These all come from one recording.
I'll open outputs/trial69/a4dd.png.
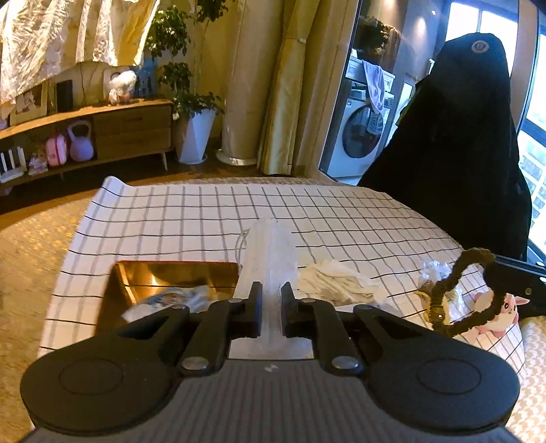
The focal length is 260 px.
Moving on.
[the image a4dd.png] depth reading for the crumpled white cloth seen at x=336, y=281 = 16.1in
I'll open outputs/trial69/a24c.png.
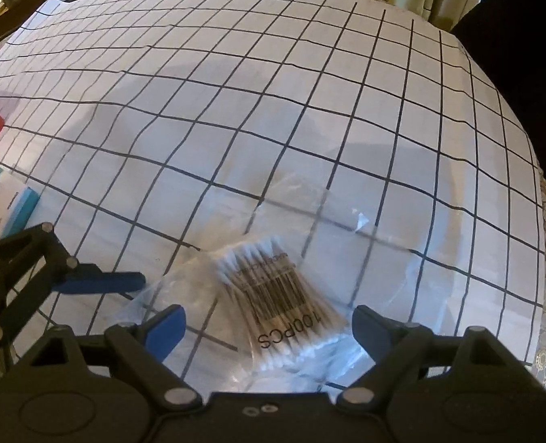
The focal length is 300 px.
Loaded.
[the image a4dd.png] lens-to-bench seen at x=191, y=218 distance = 19.3in
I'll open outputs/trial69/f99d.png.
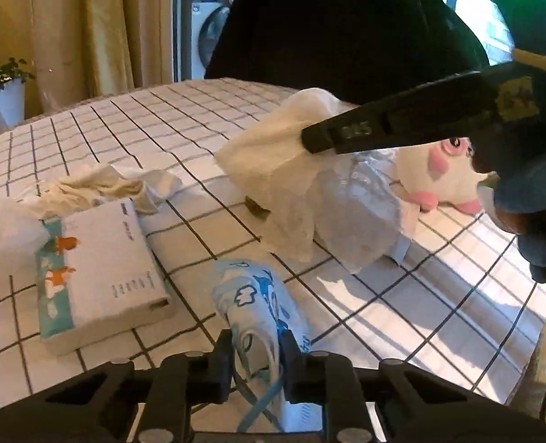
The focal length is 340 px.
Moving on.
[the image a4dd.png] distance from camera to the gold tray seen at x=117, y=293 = 11.7in
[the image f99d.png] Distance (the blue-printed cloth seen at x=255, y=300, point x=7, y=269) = 8.3in
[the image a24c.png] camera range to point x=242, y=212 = 7.3in
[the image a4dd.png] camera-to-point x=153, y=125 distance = 54.8in
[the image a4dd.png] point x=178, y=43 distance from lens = 48.7in
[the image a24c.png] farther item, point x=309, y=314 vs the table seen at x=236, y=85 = the table seen at x=236, y=85
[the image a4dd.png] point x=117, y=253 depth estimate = 14.9in
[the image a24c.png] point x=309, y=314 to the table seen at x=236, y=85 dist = 7.5in
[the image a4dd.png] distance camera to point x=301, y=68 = 55.0in
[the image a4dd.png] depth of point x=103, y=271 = 13.5in
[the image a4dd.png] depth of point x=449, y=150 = 26.1in
